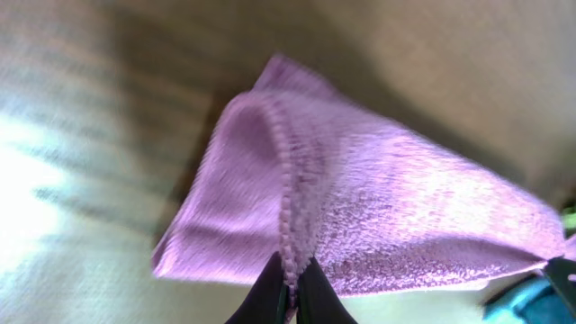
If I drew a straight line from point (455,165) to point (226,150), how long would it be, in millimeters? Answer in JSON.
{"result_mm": 153}
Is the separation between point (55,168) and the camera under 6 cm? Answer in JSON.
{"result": false}
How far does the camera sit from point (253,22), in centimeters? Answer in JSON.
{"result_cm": 11.7}
